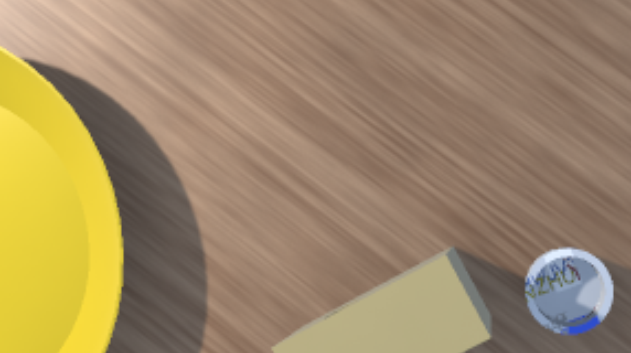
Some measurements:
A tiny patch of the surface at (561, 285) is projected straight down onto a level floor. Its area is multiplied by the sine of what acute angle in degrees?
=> 90
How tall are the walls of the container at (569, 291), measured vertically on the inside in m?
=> 0.013
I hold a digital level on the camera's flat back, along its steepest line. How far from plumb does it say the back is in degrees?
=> 77
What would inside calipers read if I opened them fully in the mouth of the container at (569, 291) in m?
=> 0.034
